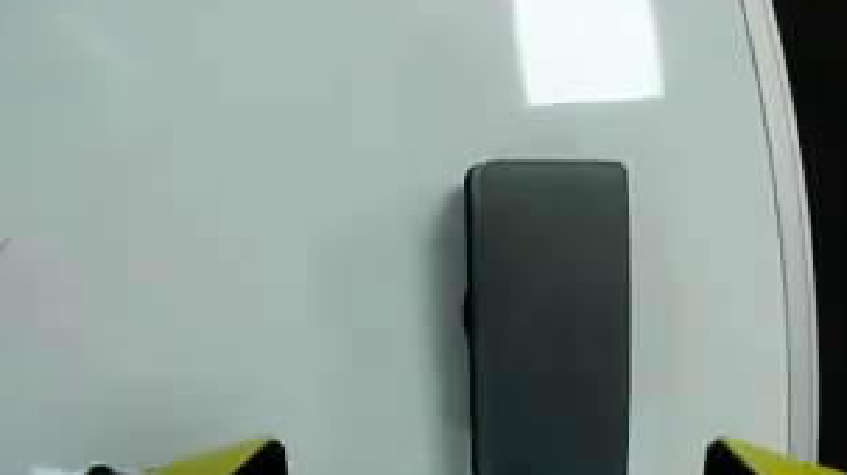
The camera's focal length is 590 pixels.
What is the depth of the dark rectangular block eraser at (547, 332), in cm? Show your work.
Real size ≈ 5.1 cm
Endpoints: (468, 332), (630, 332)
Size in pixels = 630 - 468 = 162 px
Distance = focal length * real size / size in pixels = 590 * 5.1 / 162 = 18.6 cm
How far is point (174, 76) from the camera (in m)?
0.197
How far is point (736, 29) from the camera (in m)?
0.228
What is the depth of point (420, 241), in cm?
20.8
